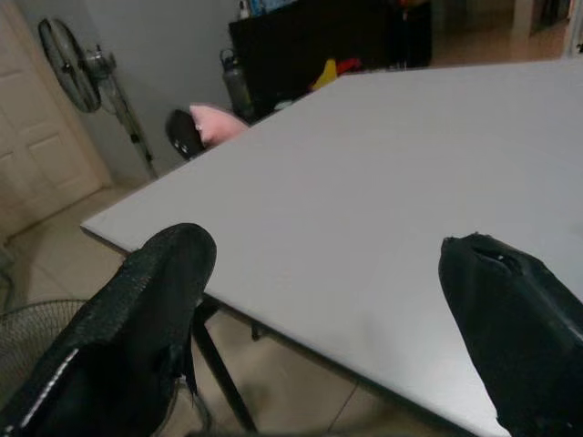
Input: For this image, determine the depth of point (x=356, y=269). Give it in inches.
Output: The depth is 12.1 inches.
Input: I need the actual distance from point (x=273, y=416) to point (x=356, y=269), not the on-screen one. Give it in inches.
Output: I'd say 30.6 inches.
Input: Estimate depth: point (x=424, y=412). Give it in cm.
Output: Approximately 19.5 centimeters.
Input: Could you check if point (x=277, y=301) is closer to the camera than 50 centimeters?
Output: yes
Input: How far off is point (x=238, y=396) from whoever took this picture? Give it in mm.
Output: I'd say 742 millimeters.
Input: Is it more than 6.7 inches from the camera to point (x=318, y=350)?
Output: yes
